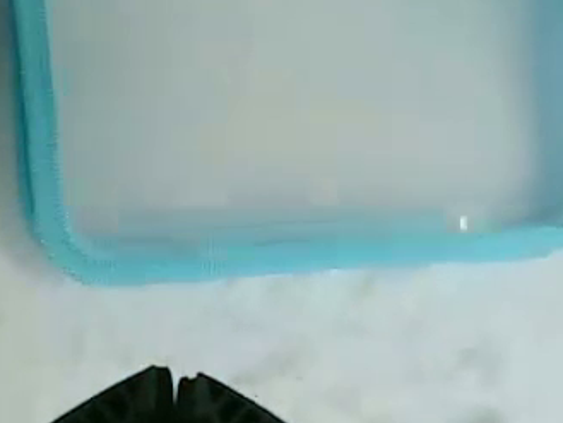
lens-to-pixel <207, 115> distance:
27.3cm
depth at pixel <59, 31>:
26.2cm
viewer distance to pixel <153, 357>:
25.2cm
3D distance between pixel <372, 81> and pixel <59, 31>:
11.3cm
